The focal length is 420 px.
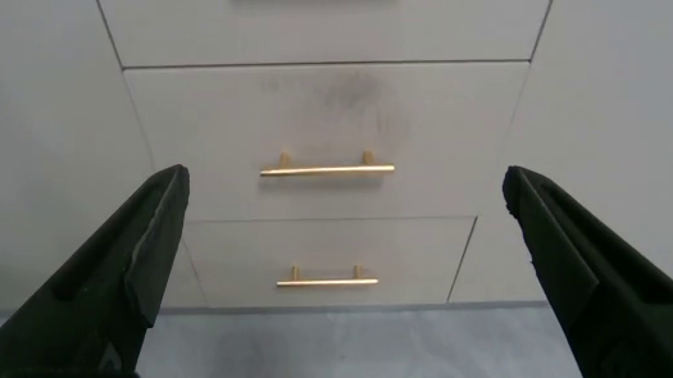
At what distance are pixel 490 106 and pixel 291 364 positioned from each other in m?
0.490

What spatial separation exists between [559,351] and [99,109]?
74.7cm

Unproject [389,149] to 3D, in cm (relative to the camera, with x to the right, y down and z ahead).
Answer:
(6.0, -4.6, 48.5)

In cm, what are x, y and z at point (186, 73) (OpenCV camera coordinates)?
(-14.6, -11.2, 39.7)

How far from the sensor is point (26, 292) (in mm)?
657

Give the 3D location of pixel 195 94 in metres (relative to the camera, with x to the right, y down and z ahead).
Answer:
(-0.143, -0.096, 0.415)

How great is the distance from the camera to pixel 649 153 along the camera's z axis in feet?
1.728

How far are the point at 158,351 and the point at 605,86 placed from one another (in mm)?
729

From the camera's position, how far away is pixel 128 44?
373 millimetres

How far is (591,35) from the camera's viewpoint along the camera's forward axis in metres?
0.404

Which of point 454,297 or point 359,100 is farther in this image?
point 454,297

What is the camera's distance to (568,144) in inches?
19.82

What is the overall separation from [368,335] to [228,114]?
0.452 metres

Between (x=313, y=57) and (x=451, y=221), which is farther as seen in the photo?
(x=451, y=221)

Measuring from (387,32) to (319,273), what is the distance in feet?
1.297

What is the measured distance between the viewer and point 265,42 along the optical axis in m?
0.383

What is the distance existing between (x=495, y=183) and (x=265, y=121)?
301 millimetres

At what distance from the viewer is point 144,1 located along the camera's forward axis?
34.8 cm

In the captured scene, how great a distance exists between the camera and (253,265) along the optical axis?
629 millimetres

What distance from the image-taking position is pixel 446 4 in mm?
372

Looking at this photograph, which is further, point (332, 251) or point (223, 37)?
point (332, 251)
